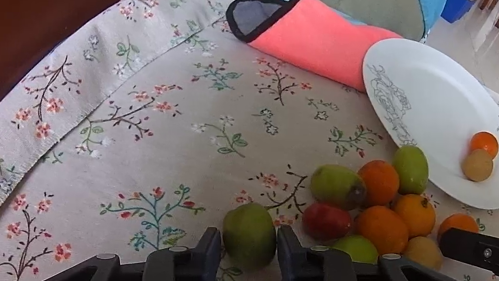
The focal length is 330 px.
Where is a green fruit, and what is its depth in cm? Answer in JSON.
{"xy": [247, 228], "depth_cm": 14.3}
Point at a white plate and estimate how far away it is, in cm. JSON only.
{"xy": [429, 103], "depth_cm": 29.1}
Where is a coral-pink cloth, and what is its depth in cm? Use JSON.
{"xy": [311, 37], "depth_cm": 28.4}
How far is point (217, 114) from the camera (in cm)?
23.3
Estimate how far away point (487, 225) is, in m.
0.221
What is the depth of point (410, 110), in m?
0.274
